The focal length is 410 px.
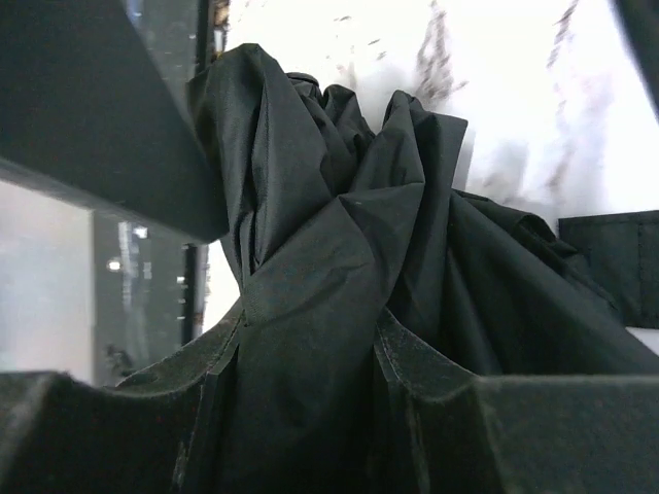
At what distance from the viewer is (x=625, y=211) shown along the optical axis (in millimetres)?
102

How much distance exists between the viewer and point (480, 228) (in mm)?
106

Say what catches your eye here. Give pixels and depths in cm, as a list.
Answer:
- canopy (340, 206): 9.2 cm

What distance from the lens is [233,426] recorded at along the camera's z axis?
86 mm

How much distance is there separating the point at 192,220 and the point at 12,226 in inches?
19.72

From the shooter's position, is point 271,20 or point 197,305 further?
point 197,305

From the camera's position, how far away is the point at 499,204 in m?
0.122

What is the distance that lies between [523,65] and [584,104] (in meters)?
0.020

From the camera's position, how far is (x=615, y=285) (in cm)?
10.3

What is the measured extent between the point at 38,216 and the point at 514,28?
0.444m

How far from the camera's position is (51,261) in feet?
1.279

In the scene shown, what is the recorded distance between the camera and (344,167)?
0.098 meters

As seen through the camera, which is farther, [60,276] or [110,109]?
[60,276]

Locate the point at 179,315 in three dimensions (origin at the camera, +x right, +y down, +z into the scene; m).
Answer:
(-0.096, 0.042, 0.253)

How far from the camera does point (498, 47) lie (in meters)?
0.116

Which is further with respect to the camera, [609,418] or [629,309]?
[629,309]

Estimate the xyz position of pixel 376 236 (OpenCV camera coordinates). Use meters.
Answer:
(0.010, -0.003, 0.096)

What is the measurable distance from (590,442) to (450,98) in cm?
11.8
